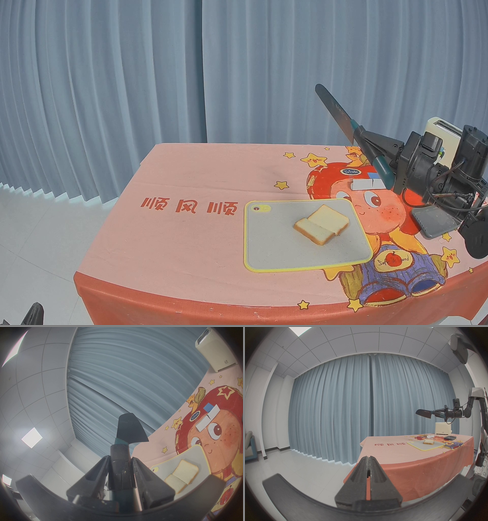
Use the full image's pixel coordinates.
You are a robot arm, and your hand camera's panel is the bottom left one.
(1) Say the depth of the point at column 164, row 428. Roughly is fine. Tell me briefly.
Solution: The z-distance from the camera to the point at column 164, row 428 is 0.4 m.
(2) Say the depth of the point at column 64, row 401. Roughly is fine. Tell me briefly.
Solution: The z-distance from the camera to the point at column 64, row 401 is 1.6 m.
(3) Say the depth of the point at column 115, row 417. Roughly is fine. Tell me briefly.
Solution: The z-distance from the camera to the point at column 115, row 417 is 1.2 m.
